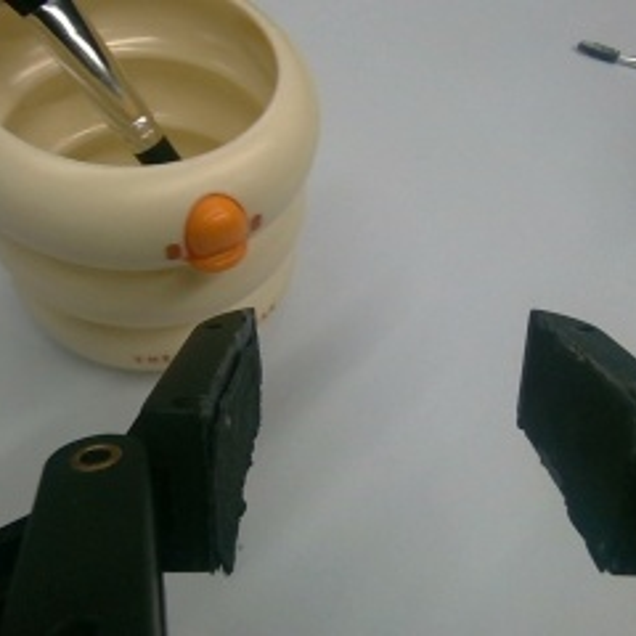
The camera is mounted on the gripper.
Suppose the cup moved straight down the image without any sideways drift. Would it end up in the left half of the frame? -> yes
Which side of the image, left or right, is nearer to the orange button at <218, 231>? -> left
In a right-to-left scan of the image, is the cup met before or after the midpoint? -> after
